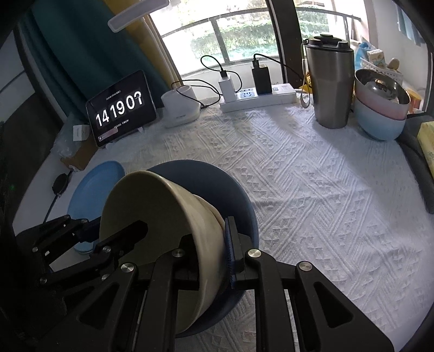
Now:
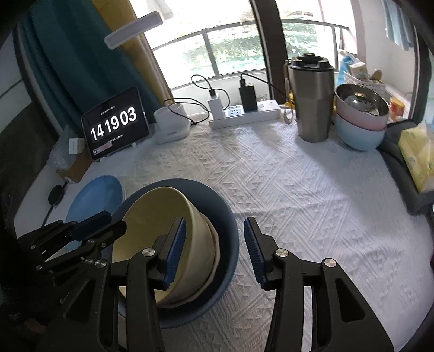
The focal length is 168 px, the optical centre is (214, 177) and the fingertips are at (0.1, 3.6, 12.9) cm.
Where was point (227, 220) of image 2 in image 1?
[245, 209]
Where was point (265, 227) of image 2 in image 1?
[283, 218]
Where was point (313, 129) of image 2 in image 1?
[332, 114]
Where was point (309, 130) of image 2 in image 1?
[328, 115]
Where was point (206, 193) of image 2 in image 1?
[218, 179]
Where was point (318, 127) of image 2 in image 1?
[337, 112]
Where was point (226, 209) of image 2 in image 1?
[243, 197]
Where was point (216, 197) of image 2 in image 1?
[230, 184]
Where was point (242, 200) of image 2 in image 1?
[257, 188]
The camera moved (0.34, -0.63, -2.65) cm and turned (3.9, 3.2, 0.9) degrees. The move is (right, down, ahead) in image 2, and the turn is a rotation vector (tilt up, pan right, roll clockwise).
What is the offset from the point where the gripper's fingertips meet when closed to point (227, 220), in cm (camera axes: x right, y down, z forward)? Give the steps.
Match in image 1: (245, 209)
Lens distortion: small
Without the rotation = (245, 209) rotated by (-3.9, -3.2, -0.9) degrees = (236, 220)
Shift in x = 236 - 227 = 9 px, too small to triangulate
Depth ≈ 14.4 cm
Right of the camera = (x - centre x) · depth / focal length = (227 - 214) · 14.4 / 168 = 1.1 cm
Down from the camera = (y - centre y) · depth / focal length = (220 - 177) · 14.4 / 168 = 3.7 cm
From the fingertips = (right, down, depth) - fingertips = (1.1, 3.7, 14.4) - (0.1, 3.6, 12.9) = (1.0, 0.1, 1.5) cm
Between the fingers? maybe
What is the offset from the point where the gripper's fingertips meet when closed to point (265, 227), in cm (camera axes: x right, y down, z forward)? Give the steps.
Match in image 1: (283, 218)
Lens distortion: small
Without the rotation = (283, 218) rotated by (-3.9, -3.2, -0.9) degrees = (274, 228)
Shift in x = 274 - 265 = 9 px, too small to triangulate
Depth ≈ 20.9 cm
Right of the camera ≈ 6.7 cm
Down from the camera ≈ 6.7 cm
From the fingertips = (right, down, depth) - fingertips = (6.7, 6.7, 20.9) - (0.1, 3.6, 12.9) = (6.6, 3.1, 8.0) cm
Between the fingers? no
